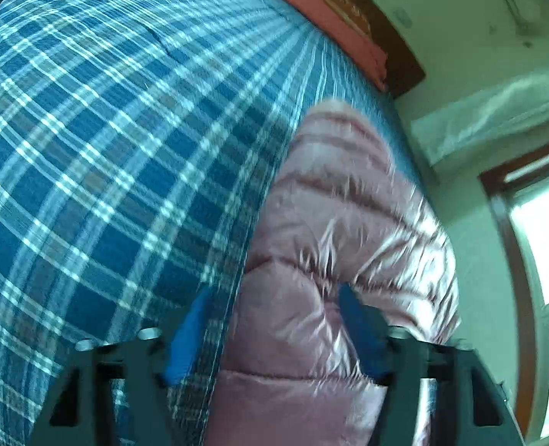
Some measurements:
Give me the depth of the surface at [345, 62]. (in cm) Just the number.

79.8

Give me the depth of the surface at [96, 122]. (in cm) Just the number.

11.2

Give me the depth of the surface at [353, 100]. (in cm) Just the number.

56.0

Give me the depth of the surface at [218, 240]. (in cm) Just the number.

15.9

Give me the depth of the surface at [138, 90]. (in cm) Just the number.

14.0

